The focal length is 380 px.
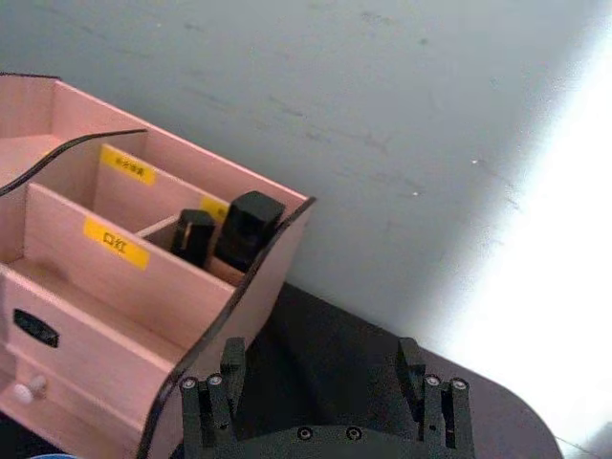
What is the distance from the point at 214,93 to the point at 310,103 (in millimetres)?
105

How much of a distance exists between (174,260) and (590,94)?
35.4 centimetres

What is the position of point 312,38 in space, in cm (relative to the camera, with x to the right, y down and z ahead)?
(0.8, -18.0, 35.4)

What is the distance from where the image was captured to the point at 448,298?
406 mm

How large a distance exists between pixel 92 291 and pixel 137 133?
0.459 feet

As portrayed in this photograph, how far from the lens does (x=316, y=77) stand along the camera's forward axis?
1.198 ft

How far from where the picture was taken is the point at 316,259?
0.433 meters

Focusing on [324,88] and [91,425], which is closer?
[91,425]

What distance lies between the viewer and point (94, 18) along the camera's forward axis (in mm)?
406

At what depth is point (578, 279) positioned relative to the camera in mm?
364

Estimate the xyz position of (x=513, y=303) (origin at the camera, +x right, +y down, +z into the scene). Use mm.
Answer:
(219, 77, 389)

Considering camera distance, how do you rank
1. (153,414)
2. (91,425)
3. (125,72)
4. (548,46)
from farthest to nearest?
(125,72) > (548,46) > (91,425) > (153,414)

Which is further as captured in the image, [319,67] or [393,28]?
[319,67]

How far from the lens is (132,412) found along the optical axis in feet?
0.642

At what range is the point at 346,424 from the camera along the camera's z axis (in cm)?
29.3

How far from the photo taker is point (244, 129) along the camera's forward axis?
40.3cm

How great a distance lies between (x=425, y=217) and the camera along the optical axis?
1.258ft

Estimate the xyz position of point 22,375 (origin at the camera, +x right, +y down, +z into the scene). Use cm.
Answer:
(-17.1, 8.9, 22.7)

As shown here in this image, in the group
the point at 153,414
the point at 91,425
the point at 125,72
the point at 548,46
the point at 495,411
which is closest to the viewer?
the point at 153,414

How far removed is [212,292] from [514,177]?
11.53 inches

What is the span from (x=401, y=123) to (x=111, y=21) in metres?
0.327

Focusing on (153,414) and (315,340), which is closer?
(153,414)

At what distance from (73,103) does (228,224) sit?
0.777 ft
